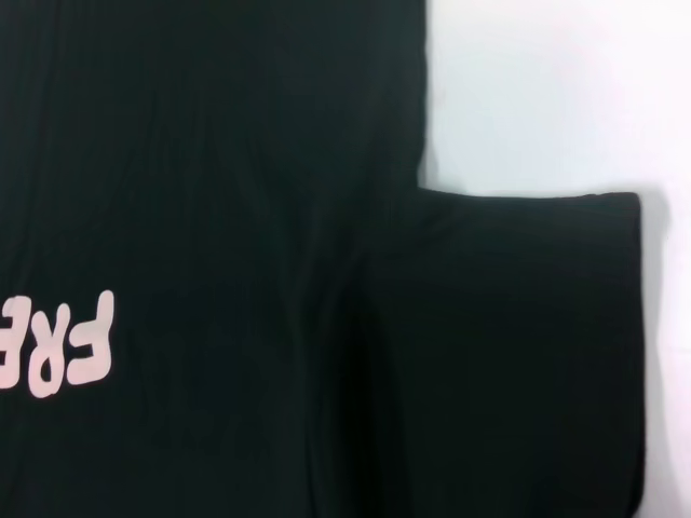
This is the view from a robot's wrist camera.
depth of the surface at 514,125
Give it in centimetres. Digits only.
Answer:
24.3
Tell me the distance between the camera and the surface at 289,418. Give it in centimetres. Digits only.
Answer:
26.4
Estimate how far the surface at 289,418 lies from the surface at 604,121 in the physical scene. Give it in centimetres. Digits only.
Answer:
16.1
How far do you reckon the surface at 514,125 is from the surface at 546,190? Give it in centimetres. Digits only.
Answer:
3.0
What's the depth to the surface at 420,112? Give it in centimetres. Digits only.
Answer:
26.8
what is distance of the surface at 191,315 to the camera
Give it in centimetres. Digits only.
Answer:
31.1
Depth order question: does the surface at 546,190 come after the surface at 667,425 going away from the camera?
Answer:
Yes.
